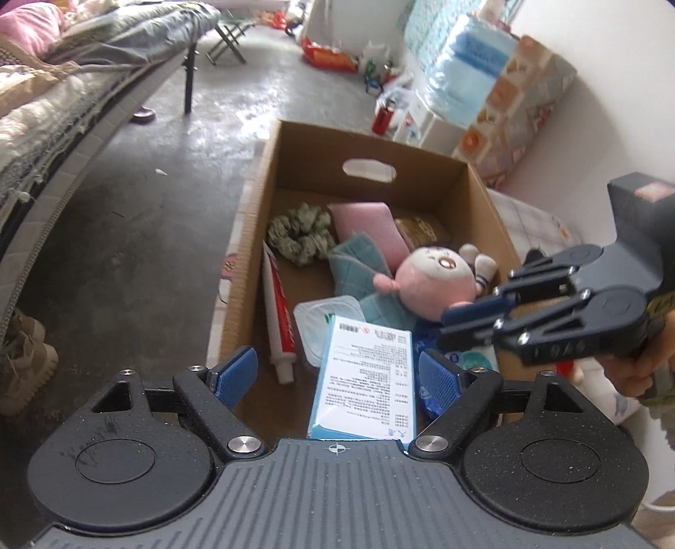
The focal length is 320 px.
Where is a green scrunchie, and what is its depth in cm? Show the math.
Location: (300, 233)
Edges: (291, 209), (310, 264)
Size in the image = sqrt((310 - 291)**2 + (264 - 209)**2) = 58 px
Real size ~ 7.2 cm
Depth = focal length * real size / size in the image = 320 * 7.2 / 58 = 39.7 cm
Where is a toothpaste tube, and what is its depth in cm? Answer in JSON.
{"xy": [280, 312], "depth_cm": 30.5}
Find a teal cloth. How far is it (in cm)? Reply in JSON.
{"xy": [359, 269], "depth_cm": 34.5}
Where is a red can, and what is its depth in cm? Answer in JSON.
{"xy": [382, 118], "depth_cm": 139.5}
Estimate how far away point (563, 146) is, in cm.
69.4
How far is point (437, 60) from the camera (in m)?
0.923
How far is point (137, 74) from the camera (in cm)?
50.6
